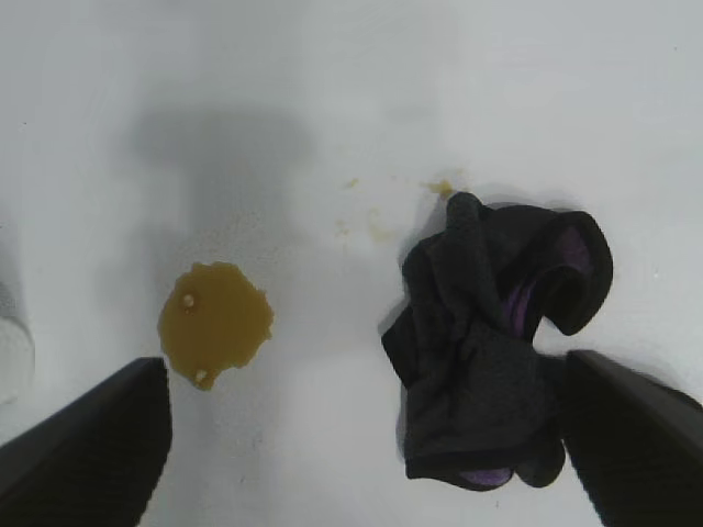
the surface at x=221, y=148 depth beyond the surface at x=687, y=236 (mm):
56
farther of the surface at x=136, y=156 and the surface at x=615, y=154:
surface at x=136, y=156
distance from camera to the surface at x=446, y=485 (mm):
250
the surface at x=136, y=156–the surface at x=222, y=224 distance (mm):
63
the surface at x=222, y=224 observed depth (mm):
285
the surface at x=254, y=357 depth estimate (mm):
276
